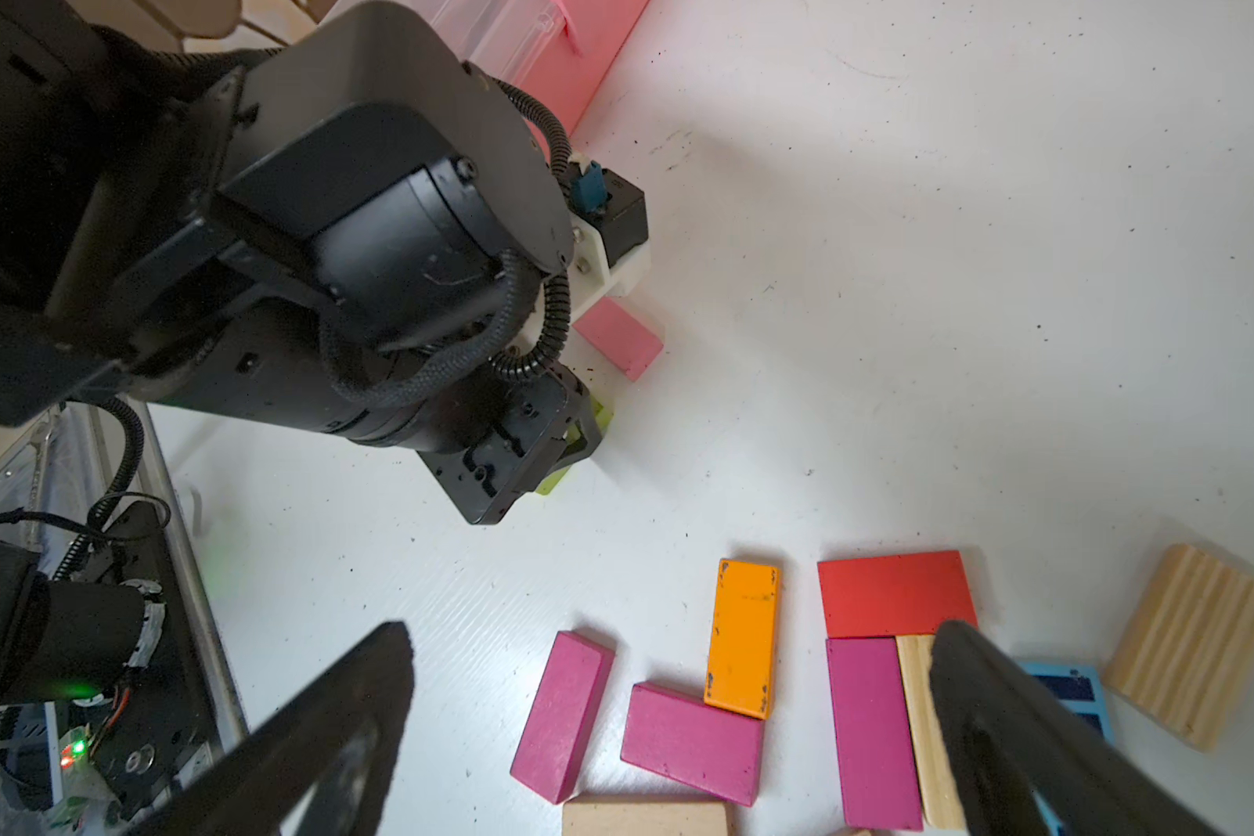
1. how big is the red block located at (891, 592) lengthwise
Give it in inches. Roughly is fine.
approx. 2 inches
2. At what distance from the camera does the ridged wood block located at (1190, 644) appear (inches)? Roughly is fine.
approx. 8 inches
